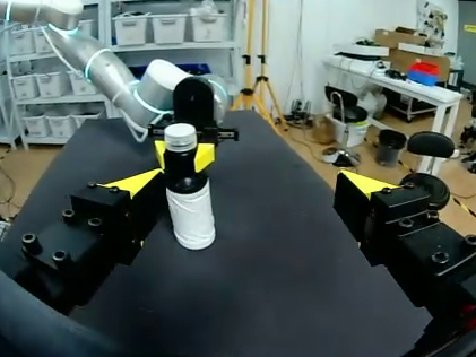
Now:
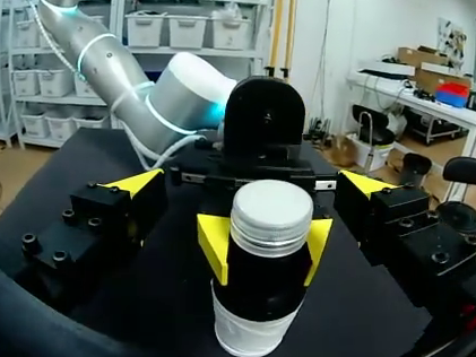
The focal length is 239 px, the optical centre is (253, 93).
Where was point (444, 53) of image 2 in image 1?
[424, 33]
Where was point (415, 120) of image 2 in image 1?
[395, 98]
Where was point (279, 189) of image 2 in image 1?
[184, 127]
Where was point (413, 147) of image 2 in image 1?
[392, 124]
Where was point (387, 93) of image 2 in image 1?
[360, 74]
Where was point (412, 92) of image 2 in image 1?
[383, 72]
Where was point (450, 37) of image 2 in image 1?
[430, 17]
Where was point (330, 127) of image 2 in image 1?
[311, 107]
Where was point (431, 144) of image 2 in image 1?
[412, 120]
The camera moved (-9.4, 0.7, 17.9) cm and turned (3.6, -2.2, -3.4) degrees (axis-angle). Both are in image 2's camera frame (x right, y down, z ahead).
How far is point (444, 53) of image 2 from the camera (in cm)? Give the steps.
Match in image 1: (424, 33)
Lens distortion: too large to triangulate
Depth by eye ≈ 311.2 cm
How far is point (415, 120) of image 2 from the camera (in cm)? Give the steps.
Match in image 1: (395, 98)
Lens distortion: too large to triangulate
Depth by eye ≈ 262.4 cm
